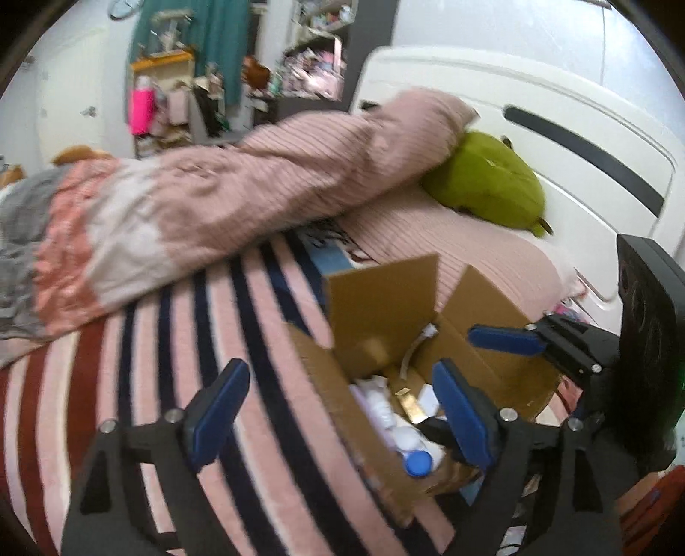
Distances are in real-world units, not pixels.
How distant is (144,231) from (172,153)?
1.028 ft

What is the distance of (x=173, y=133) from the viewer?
1.701 meters

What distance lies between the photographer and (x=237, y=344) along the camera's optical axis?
33.8 cm

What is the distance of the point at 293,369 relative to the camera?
323 millimetres

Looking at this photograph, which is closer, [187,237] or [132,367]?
[132,367]

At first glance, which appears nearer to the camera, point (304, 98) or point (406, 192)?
point (406, 192)

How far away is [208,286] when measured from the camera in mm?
413

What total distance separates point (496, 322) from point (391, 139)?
1.339ft

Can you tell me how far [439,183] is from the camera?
1.859ft

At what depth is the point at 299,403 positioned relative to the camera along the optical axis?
288 mm

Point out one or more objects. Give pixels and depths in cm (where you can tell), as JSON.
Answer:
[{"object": "green plush cushion", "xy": [488, 184], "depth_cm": 48.0}, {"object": "white headboard", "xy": [578, 128]}]

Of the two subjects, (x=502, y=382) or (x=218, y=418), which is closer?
(x=218, y=418)

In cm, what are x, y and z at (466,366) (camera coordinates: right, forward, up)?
(13.6, 25.5, -8.4)

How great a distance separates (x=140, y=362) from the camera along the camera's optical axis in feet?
0.914

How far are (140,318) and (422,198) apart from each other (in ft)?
2.125

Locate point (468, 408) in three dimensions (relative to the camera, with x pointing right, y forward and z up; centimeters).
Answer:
(4.4, 7.7, -4.1)

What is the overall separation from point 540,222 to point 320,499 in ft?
2.196

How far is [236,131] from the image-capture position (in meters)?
1.762
